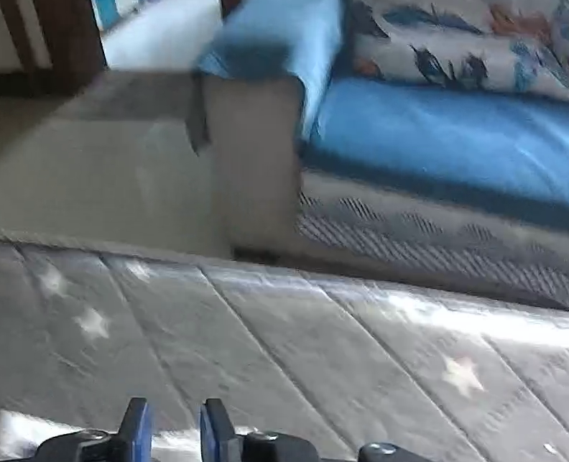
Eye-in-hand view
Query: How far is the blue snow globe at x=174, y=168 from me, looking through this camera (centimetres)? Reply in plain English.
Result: The camera can't see the blue snow globe from here.
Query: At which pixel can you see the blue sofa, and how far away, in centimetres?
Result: x=495, y=143, 106cm
